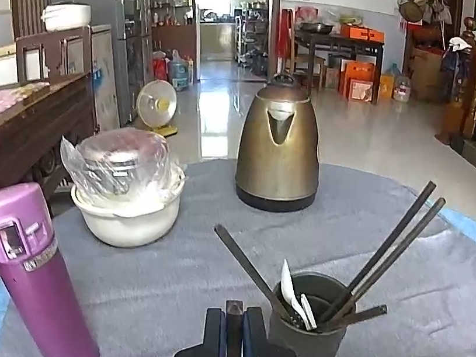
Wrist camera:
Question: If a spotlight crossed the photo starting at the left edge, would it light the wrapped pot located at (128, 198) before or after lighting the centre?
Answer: Before

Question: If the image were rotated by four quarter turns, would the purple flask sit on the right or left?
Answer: Left

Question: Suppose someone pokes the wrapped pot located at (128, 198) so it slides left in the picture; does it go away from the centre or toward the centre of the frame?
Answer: Away from the centre

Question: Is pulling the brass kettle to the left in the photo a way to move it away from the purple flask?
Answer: No

